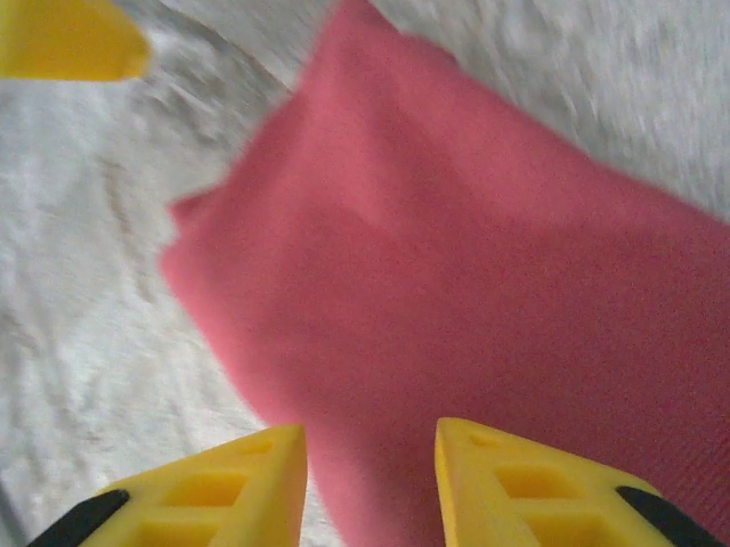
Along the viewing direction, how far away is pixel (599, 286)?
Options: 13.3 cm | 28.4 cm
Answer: 13.3 cm
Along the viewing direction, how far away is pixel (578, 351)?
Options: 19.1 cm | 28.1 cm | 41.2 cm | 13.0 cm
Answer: 13.0 cm
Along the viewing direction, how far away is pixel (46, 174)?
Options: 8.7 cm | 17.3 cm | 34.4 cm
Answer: 34.4 cm
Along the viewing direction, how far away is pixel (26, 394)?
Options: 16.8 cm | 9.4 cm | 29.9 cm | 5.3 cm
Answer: 29.9 cm
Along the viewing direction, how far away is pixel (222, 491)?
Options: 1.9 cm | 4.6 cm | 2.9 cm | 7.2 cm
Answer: 7.2 cm
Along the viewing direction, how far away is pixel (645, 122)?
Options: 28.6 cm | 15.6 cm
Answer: 15.6 cm
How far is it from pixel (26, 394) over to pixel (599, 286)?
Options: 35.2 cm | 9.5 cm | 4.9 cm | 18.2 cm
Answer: 35.2 cm
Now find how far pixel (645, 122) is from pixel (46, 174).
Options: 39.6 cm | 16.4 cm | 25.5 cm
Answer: 39.6 cm
